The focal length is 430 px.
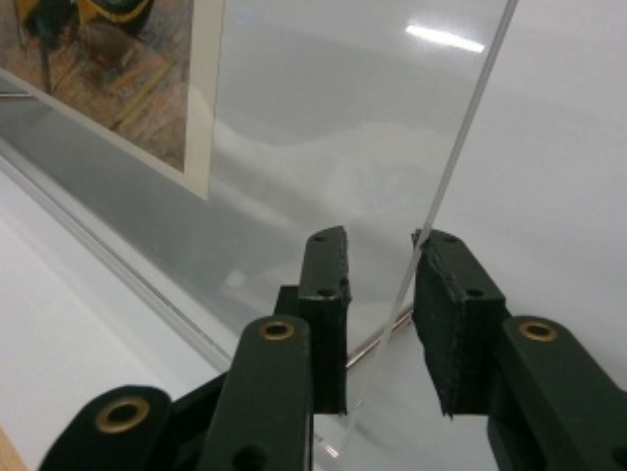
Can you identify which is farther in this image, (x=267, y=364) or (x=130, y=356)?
(x=130, y=356)

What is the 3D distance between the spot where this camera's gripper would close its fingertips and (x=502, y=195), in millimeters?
120

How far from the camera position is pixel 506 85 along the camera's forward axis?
25.4cm

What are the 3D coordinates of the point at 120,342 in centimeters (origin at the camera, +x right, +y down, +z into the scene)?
(-8.1, 4.5, 18.6)

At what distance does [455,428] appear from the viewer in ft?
0.46

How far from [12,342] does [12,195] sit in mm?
108

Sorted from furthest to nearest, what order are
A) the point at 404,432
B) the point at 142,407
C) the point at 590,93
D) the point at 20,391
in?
the point at 590,93, the point at 20,391, the point at 404,432, the point at 142,407

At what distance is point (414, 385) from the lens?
15.2cm

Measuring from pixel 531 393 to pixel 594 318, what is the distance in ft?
0.41

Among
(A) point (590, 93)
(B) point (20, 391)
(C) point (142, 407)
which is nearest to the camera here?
(C) point (142, 407)

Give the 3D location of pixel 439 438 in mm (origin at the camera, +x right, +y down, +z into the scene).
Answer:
(42, 68, 140)

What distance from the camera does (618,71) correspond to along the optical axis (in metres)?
0.25

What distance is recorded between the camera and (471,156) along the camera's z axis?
0.725ft

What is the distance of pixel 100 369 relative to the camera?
0.18 metres

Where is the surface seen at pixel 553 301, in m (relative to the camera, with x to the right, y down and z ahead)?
(0.096, 0.026, 0.163)

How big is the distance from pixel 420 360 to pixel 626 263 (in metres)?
0.10

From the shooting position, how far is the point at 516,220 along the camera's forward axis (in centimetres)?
19.0

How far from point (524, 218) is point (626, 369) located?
0.244 feet

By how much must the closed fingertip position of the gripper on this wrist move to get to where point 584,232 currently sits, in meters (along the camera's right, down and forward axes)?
(0.103, -0.008, 0.069)

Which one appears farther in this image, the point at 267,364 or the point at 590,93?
the point at 590,93

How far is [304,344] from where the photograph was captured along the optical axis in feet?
0.22

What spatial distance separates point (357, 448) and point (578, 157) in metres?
0.18

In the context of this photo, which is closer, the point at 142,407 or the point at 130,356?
the point at 142,407

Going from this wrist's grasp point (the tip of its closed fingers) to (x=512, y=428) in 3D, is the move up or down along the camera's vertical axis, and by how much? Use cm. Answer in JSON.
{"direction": "down", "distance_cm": 2.5}

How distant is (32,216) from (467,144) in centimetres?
24.4

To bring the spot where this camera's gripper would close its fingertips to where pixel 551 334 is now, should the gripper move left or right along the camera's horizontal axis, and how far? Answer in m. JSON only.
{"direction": "right", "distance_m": 0.022}

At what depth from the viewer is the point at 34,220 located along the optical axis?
0.24 meters
